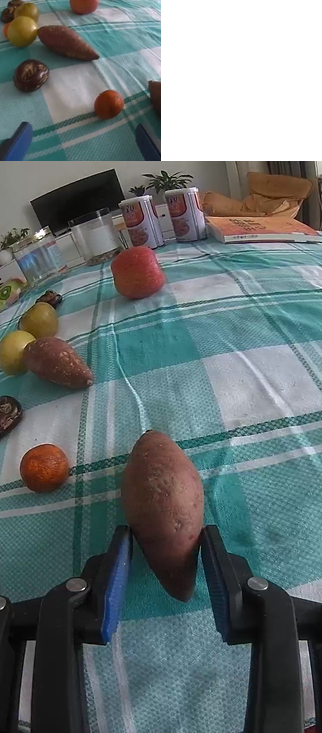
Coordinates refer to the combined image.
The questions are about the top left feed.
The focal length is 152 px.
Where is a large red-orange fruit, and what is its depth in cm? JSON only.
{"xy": [84, 0], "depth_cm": 28.5}
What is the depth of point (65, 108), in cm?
17.0
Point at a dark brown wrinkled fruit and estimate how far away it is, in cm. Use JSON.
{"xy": [31, 75], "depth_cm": 17.1}
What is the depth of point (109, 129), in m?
0.159
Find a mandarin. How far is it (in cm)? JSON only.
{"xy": [108, 104], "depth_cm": 14.9}
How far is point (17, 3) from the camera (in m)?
0.298
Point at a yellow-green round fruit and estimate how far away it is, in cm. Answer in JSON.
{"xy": [22, 31], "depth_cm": 20.0}
